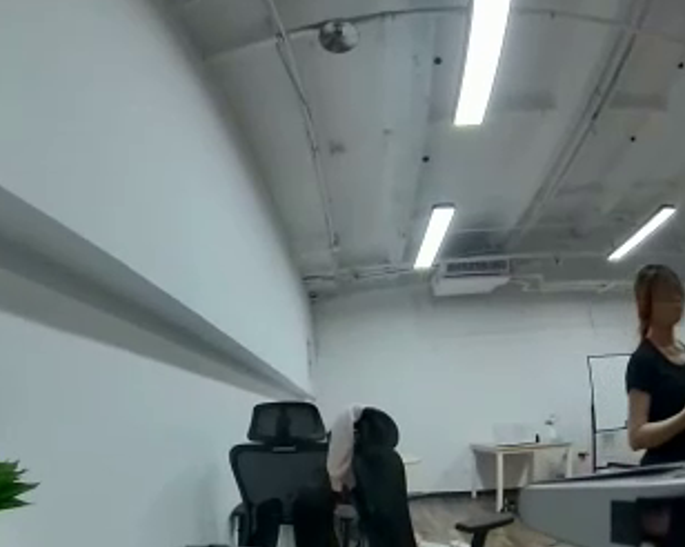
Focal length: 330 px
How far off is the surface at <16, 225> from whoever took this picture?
0.44 m.

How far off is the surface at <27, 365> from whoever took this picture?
0.45 m.

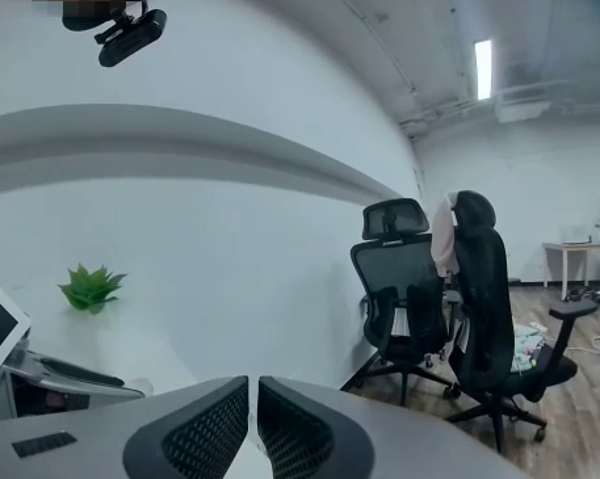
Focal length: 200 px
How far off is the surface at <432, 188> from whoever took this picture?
3.67 m.

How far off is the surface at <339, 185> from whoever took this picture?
1.37 m.

